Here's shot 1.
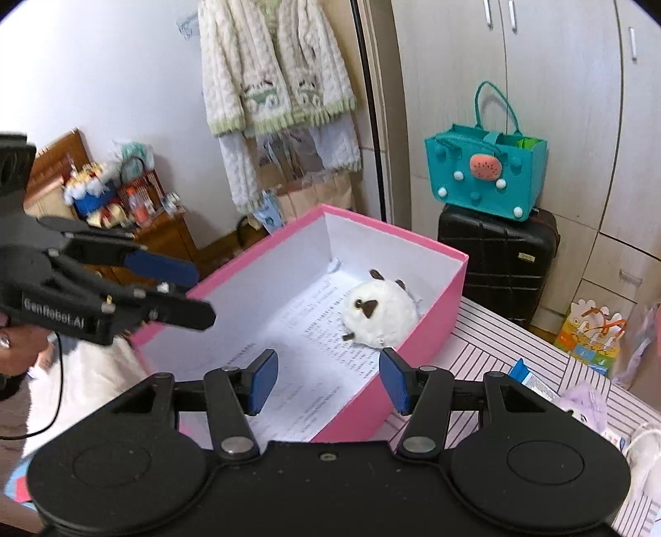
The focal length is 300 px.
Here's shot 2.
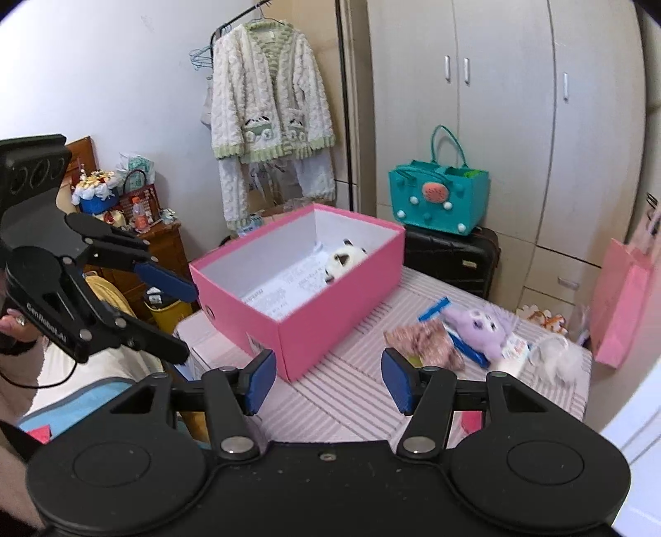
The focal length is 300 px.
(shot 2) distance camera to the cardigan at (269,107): 1102 mm
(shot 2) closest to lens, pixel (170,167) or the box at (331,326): The box at (331,326)
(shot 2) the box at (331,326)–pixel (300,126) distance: 1148 mm
